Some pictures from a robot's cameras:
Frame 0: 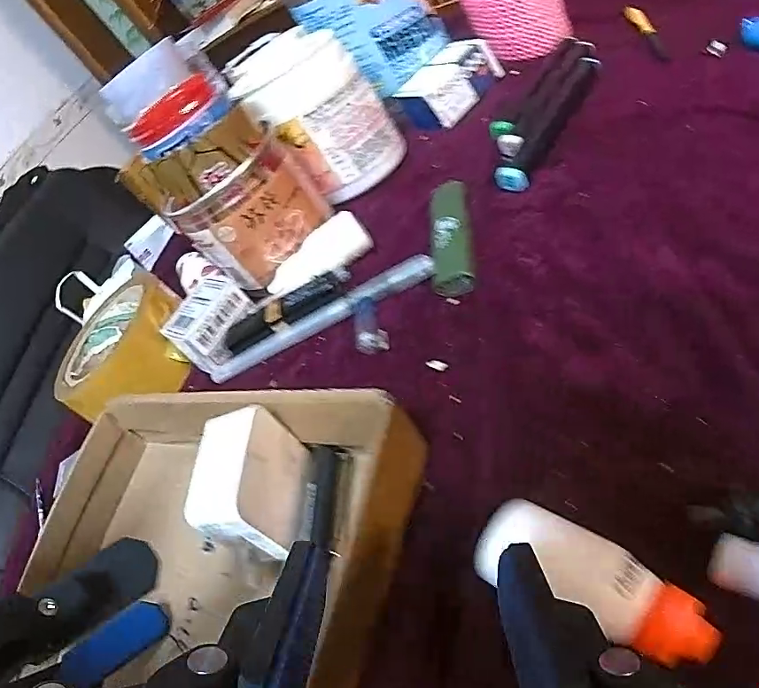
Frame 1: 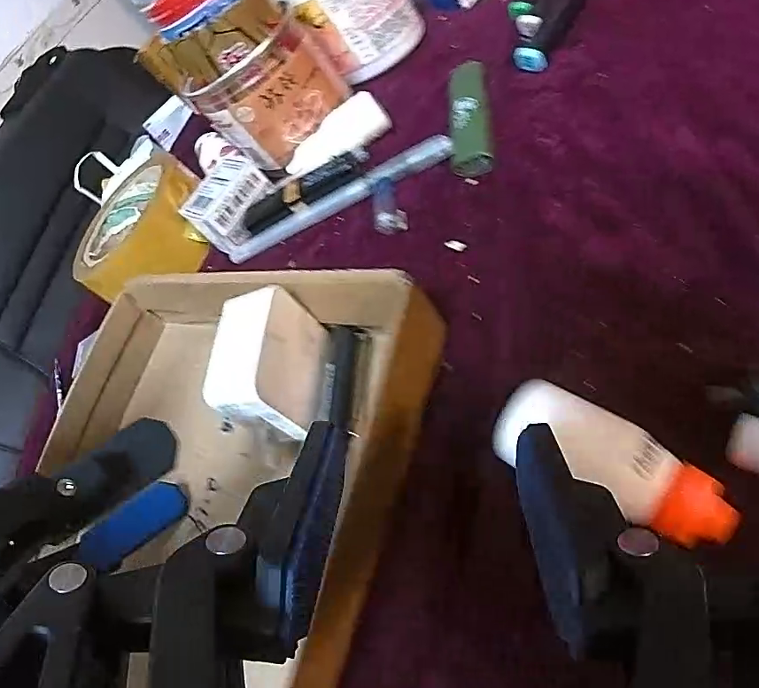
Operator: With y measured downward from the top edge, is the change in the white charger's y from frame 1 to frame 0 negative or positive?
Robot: Positive
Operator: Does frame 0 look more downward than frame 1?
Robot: No
